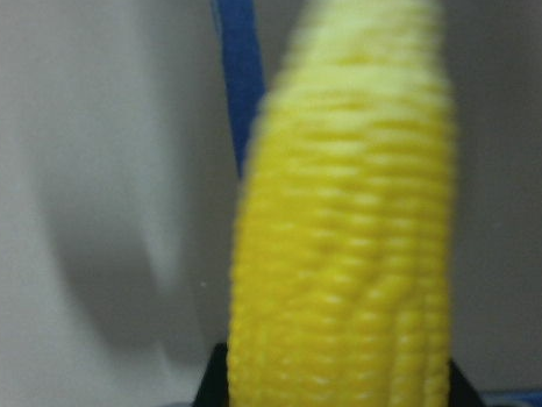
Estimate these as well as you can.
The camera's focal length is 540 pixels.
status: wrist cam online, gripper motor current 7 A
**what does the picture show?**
A blurry close-up of a yellow ear of corn over a pale surface with blue stripes.

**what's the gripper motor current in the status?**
7 A

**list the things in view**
A yellow ear of corn, a pale grey surface with blue stripes, and dark gripper parts at the bottom edge.

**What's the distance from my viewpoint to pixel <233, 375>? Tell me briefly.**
Pixel <233, 375> sits about 0.128 m away.

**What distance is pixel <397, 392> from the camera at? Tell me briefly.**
0.116 m or so.

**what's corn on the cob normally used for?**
Eating as food

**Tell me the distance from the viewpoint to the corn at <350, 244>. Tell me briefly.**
The camera is 0.112 m from the corn at <350, 244>.

